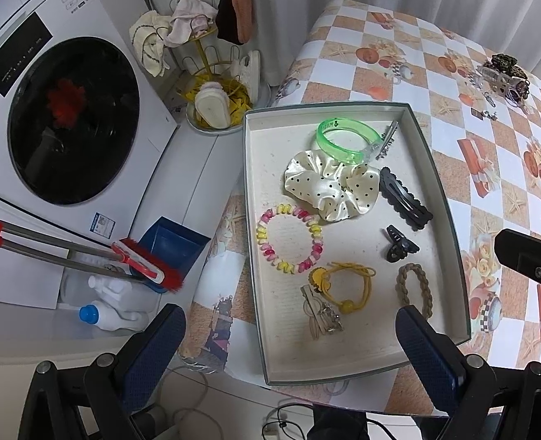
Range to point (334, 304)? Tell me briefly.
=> Roughly 23.2 cm.
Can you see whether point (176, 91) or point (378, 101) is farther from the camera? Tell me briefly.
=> That would be point (176, 91).
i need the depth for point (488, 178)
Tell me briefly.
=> Depth: 25.7 cm.
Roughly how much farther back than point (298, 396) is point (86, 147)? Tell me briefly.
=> By about 37.1 cm.
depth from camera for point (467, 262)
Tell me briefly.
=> 22.8 cm or so.
